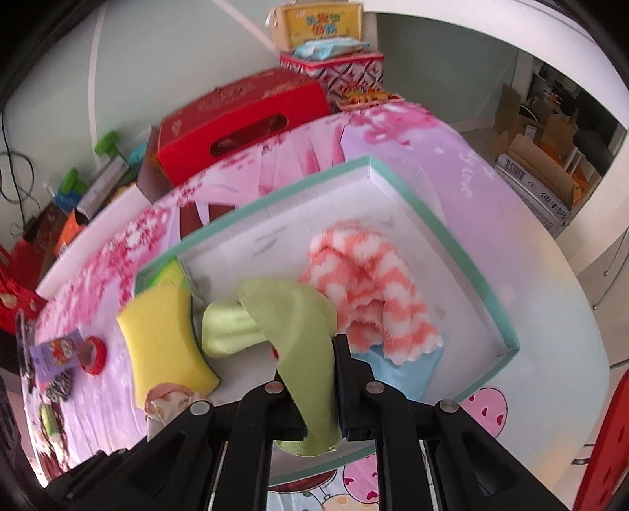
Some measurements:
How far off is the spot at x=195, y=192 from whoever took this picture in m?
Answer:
0.297
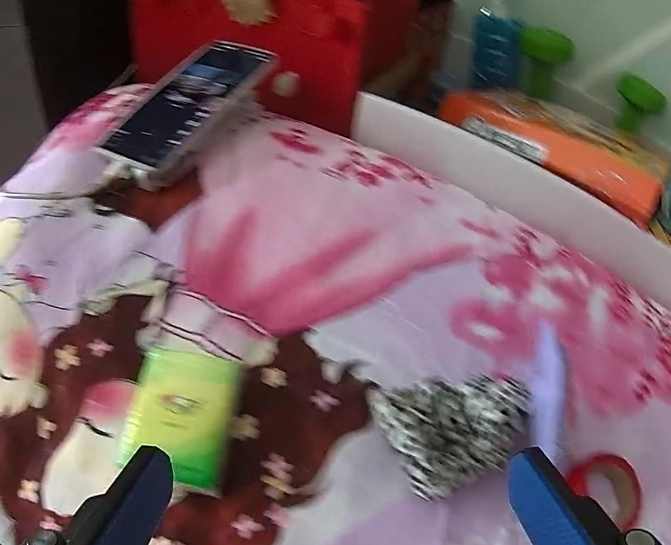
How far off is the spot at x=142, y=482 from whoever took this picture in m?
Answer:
0.086
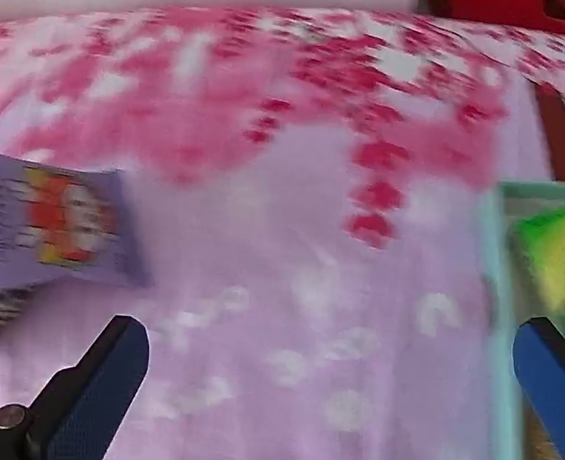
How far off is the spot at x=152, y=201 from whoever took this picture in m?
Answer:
0.227
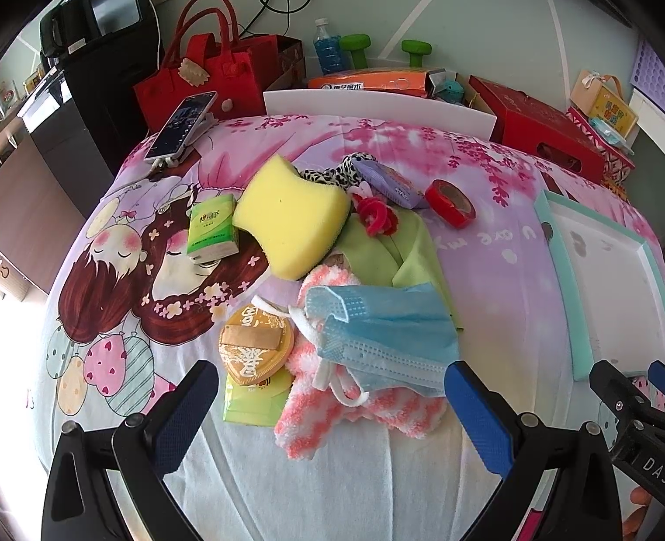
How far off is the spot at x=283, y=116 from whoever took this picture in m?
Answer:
0.392
